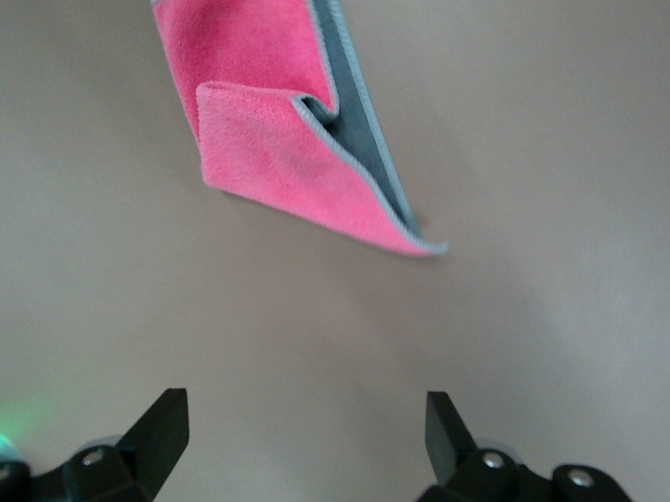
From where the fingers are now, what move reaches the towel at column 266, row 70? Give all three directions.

1.4 inches to the left, 6.6 inches up, 5.0 inches forward

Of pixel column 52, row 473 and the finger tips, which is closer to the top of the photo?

the finger tips

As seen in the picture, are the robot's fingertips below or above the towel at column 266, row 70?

below

